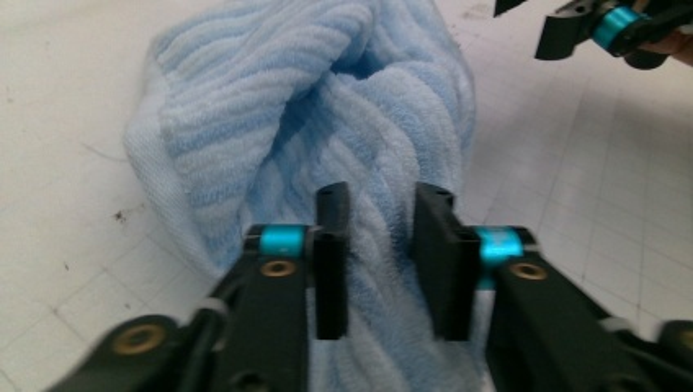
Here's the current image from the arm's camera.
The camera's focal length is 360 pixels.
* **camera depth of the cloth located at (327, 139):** 134 mm
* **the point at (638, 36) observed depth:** 146 mm
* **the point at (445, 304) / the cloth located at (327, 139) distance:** 77 mm
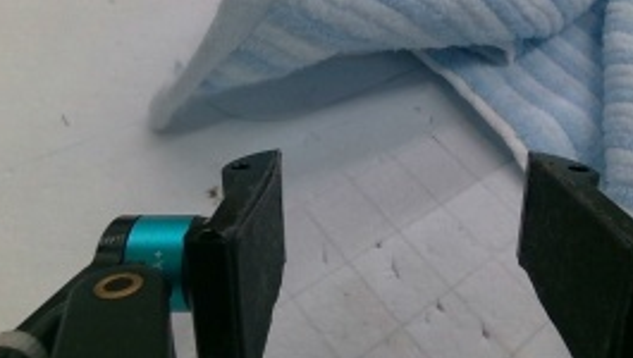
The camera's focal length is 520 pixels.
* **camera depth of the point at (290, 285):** 144 mm
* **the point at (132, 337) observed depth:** 59 mm
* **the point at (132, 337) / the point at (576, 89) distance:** 199 mm
